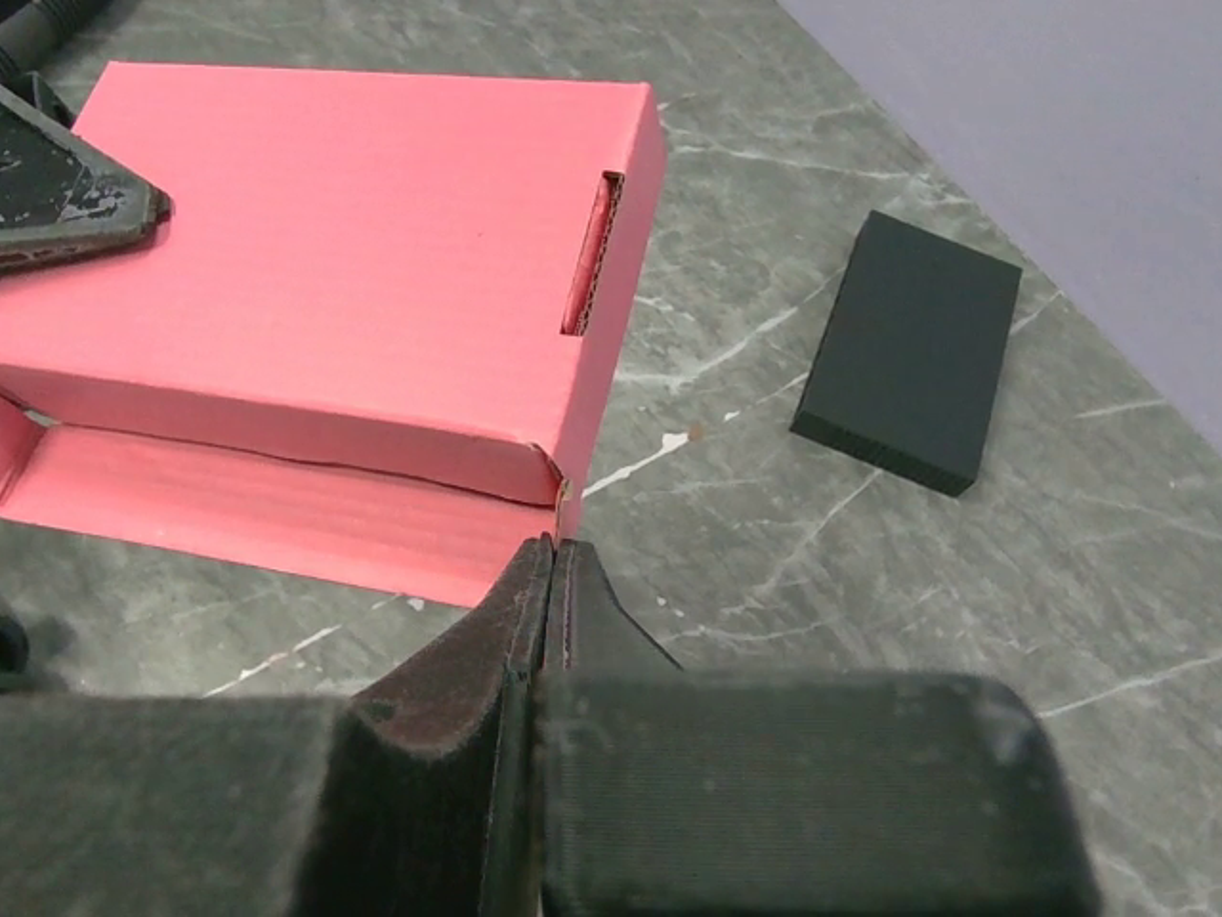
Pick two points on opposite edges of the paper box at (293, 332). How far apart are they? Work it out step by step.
Physical size ≈ 10.3 cm
Edge pixels: (250, 562), (343, 72)
Size in pixels = √((343 - 250)² + (562 - 72)²) = 499 px
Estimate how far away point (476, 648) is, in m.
0.091
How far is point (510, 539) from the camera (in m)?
0.156
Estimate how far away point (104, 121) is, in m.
0.180
